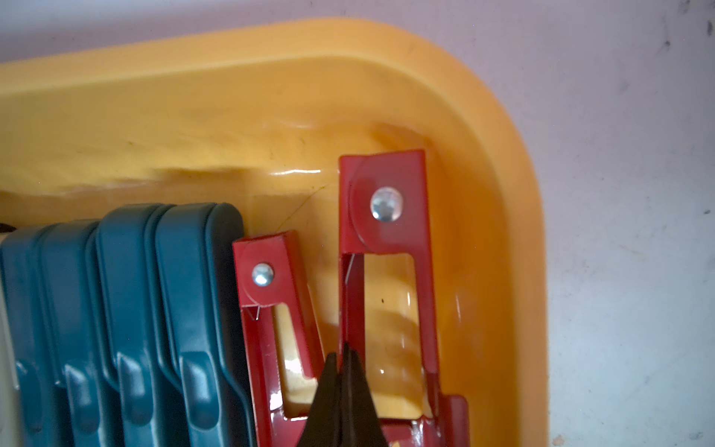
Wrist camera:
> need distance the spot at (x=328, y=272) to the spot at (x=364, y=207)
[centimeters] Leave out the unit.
6.5
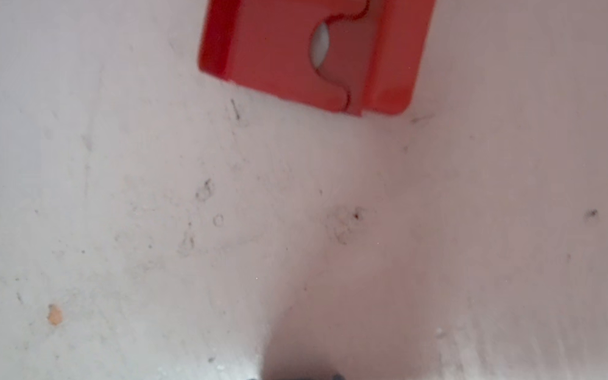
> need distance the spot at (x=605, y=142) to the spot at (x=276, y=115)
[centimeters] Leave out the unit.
7.7
